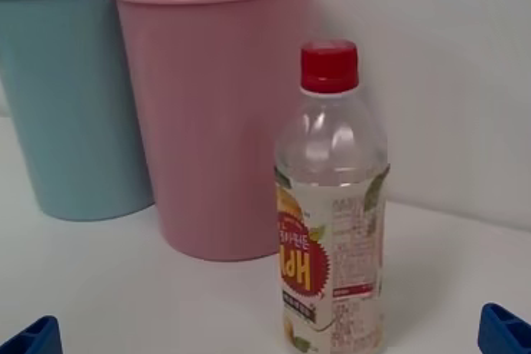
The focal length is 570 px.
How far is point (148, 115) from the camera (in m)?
0.449
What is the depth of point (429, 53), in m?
0.486
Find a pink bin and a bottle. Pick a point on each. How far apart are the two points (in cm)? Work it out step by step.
Pink bin: pixel (214, 79), depth ≈ 40.8 cm
Bottle: pixel (330, 171), depth ≈ 30.5 cm
Gap in the image plane ≈ 9.7 cm
Depth gap = 40.8 - 30.5 = 10.3 cm
Total distance = √(gap in the image plane² + depth gap²) = √(9.7² + 10.3²) = 14.1 cm
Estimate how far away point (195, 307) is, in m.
0.433
